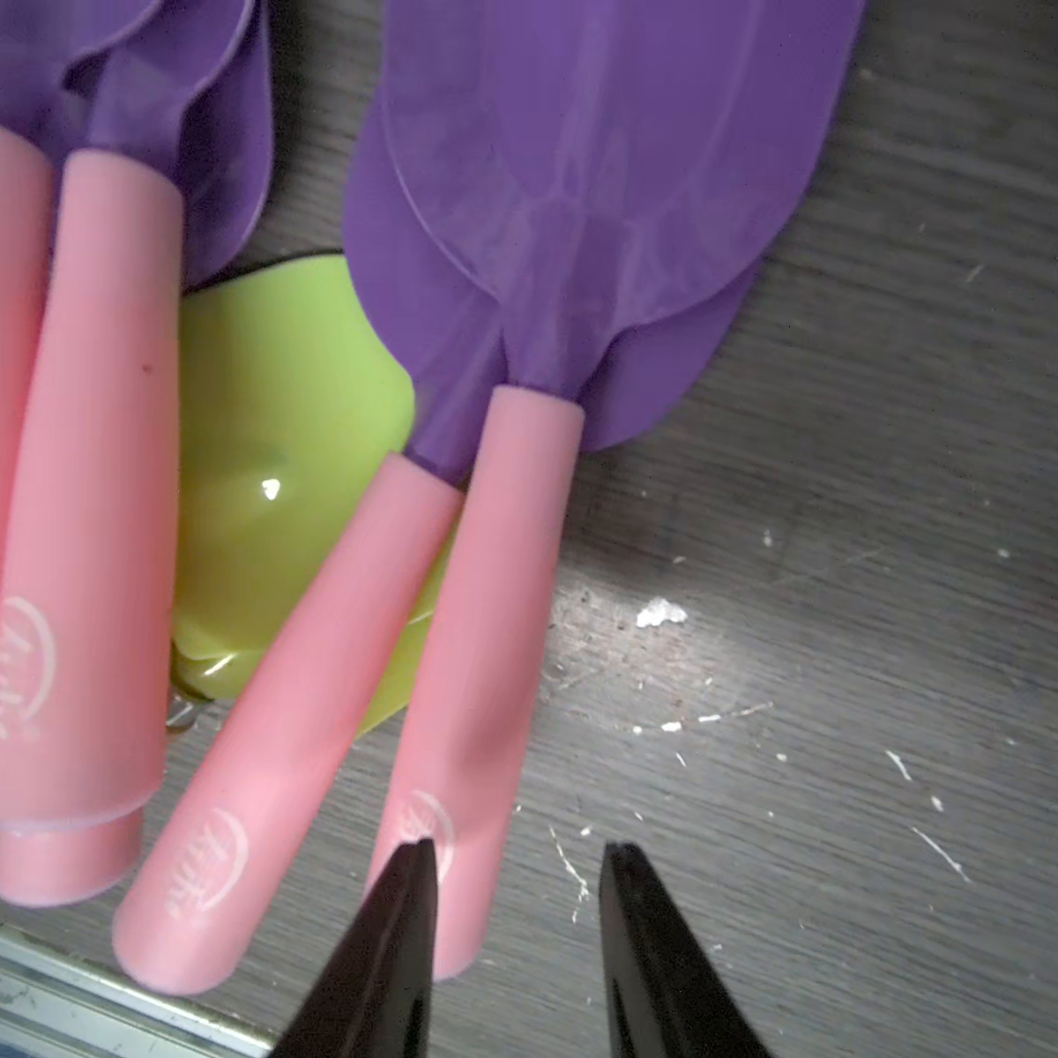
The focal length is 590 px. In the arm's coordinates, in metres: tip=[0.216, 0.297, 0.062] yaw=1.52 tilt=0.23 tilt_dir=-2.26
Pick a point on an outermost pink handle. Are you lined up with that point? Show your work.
Outermost pink handle: pixel (491, 624)
Going straight down, the gripper lands at: (574, 688)
Gap right in the picture ~ -0.010 m
Gap up in the picture ~ 0.034 m
Picture right, in the arm's axes = (cos(yaw), sin(yaw)) = (cos(1.52), sin(1.52)) = (0.051, 0.999)
Picture up, in the arm's axes = (-sin(yaw), cos(yaw)) = (-0.999, 0.051)
Move = gap right * picture right + gap up * picture up = -0.010 * (0.051, 0.999) + 0.034 * (-0.999, 0.051) = (-0.034, -0.008) m
Target = tip + move = (0.216, 0.297) + (-0.034, -0.008) = (0.182, 0.289) m
Length of the move = sqrt((-0.034)**2 + (-0.008)**2) = 0.035 m
Lined up (within 0.02 m)? 0.035 >= 0.02, so no
